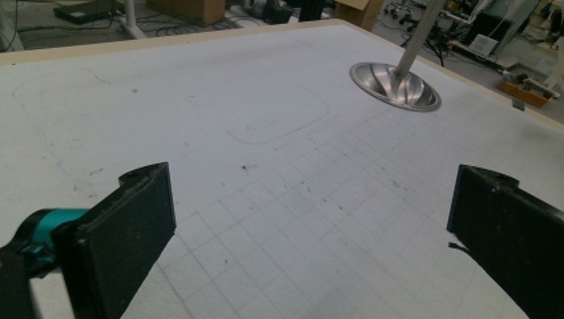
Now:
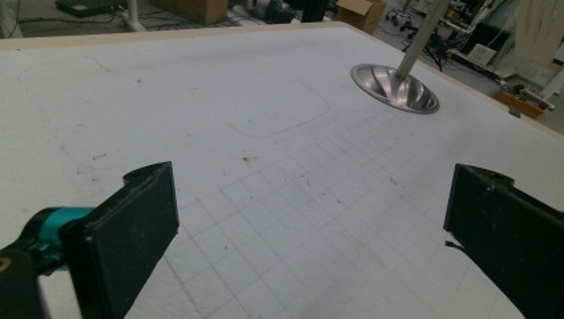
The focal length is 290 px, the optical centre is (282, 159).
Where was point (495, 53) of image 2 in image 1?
[497, 43]
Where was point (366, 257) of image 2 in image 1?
[369, 265]
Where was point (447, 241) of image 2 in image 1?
[450, 242]
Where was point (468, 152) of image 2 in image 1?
[472, 149]
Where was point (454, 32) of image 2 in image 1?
[454, 23]
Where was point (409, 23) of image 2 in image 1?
[408, 16]
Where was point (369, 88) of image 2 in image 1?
[368, 87]
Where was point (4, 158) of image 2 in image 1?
[0, 178]
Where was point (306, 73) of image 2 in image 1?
[304, 75]
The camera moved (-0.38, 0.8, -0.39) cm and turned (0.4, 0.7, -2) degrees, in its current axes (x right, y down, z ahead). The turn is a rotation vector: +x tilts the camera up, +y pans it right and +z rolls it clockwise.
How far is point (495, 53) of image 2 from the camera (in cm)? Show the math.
Match in image 1: (497, 43)
Lens distortion: small
Corrected for the turn = (497, 43) rotated by (-0.4, -0.7, 2) degrees = (495, 54)
Parallax in y = 54 - 53 = 1 px, too small to triangulate
Estimated depth ~ 305.5 cm
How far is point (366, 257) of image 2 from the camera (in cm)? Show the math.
Match in image 1: (369, 265)
Lens distortion: small
Corrected for the turn = (369, 265) rotated by (-0.4, -0.7, 2) degrees = (362, 270)
Parallax in y = 270 - 257 = 13 px
Pixels from centre = 270 - 159 = 111 px
Depth = (focal length * move down - pixels from centre * move ahead) / parallax = (290 * 0.8 - 111 * (-0.39)) / 13 = (232 - (-43.29)) / 13 = 275.29 / 13 = 21.2 cm
